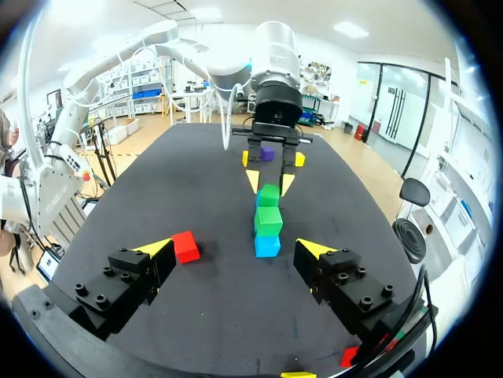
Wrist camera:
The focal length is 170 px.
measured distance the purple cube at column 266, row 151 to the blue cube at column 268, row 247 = 0.288 m
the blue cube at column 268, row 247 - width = 0.033 m
